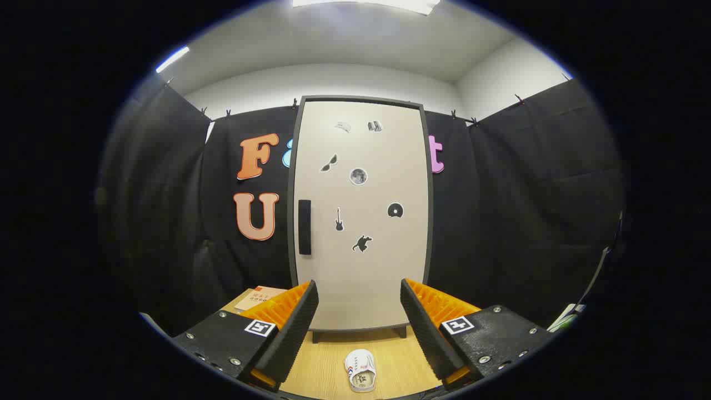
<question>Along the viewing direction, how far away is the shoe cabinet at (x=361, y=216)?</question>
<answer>17.3 inches</answer>
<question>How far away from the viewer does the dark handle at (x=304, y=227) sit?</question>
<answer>16.1 inches</answer>
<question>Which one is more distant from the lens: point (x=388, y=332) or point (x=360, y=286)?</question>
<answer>Point (x=388, y=332)</answer>
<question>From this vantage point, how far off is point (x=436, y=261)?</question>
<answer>42.1 inches</answer>
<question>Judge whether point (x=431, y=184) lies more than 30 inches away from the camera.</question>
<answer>No</answer>
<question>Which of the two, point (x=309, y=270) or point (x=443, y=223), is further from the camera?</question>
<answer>Point (x=443, y=223)</answer>
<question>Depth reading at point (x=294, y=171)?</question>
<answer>16.6 inches</answer>
